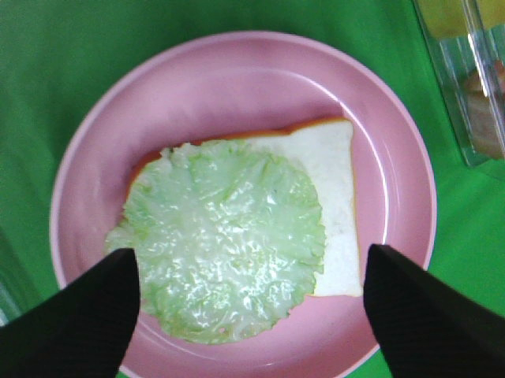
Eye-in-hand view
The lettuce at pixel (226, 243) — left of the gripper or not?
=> Yes.
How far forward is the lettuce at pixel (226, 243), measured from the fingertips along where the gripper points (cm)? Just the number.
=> 8.3
